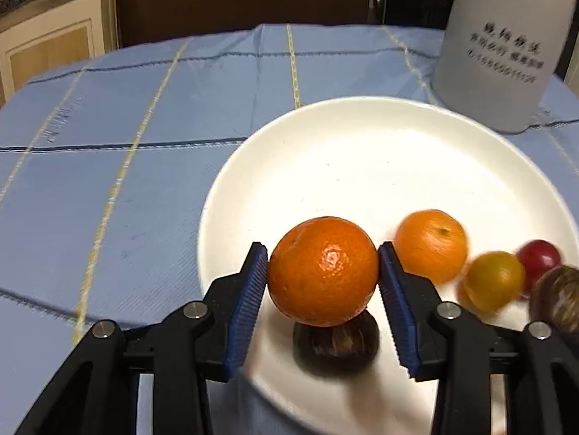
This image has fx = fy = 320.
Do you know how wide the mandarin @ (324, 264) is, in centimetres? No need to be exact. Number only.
4

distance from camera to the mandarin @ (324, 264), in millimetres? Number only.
104

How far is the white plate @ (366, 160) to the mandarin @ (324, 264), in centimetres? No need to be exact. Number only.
16

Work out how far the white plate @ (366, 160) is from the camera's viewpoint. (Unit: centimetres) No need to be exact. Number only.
25

